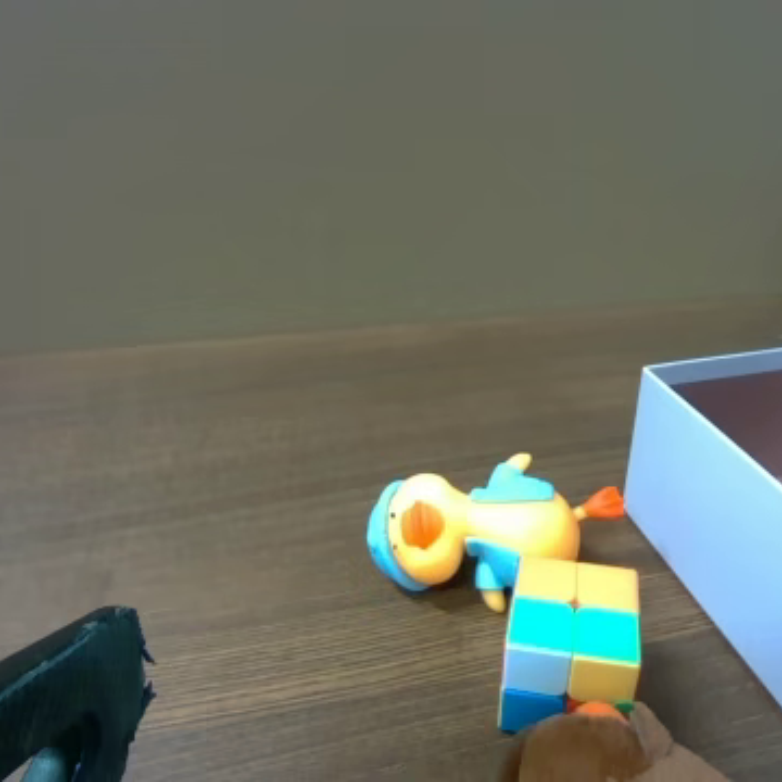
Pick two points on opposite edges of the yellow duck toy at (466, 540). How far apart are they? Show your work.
Real size ~ 12.2 cm
Edges: (375, 559), (622, 510)
Apparent size = sqrt((622 - 375)**2 + (559 - 510)**2) = 252 px
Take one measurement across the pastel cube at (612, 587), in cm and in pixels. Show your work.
Real size ~ 2.4 cm
Edges: (577, 584), (637, 590)
Apparent size = sqrt((637 - 577)**2 + (590 - 584)**2) = 60 px
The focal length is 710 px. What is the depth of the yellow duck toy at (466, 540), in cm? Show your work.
Distance = focal length * real size / apparent size = 710 * 12.2 / 252 = 34.4 cm
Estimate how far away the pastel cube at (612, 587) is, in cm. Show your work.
Distance = focal length * real size / apparent size = 710 * 2.4 / 60 = 28.4 cm
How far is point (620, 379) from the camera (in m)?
0.549
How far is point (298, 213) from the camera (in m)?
0.569
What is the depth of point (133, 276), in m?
0.561
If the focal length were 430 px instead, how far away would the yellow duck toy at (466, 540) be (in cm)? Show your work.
Distance = focal length * real size / apparent size = 430 * 12.2 / 252 = 20.8 cm
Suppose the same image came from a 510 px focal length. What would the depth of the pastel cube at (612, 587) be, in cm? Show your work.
Distance = focal length * real size / apparent size = 510 * 2.4 / 60 = 20.4 cm
